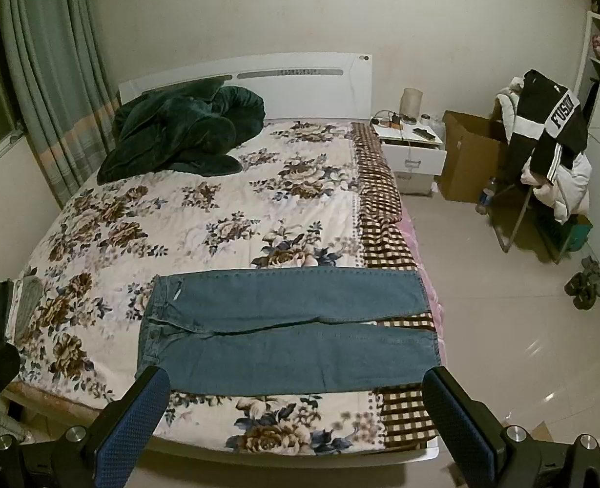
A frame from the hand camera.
Measured from the camera, pixel (404, 269) is 0.9m away.
The distance from pixel (318, 164) to pixel (404, 269) is 0.7m.
The camera is separated from pixel (244, 412) by 0.7m.
Relative to the camera, pixel (135, 52) sits at a depth of 1.7m.
Comparing pixel (318, 164) and pixel (503, 84), the more distant object is pixel (503, 84).
Depth-wise, of pixel (233, 143) and pixel (278, 433), the nearer is pixel (278, 433).
